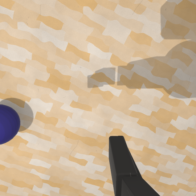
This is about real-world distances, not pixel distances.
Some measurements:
The distance of the spot at pixel column 71, row 100 from the spot at pixel column 168, row 152 is about 194 millimeters.
Measured from the camera, the spot at pixel column 18, row 96 is 233 millimeters away.
The distance from the camera to the spot at pixel column 157, row 29 is 217 millimeters.
Depth-wise, the spot at pixel column 168, row 152 exceeds the spot at pixel column 183, row 62 by 41 millimeters.
Measured point to point, the spot at pixel column 126, row 92 and the spot at pixel column 183, row 62 are 96 millimeters apart.
The spot at pixel column 72, row 0 is at a depth of 203 millimeters.
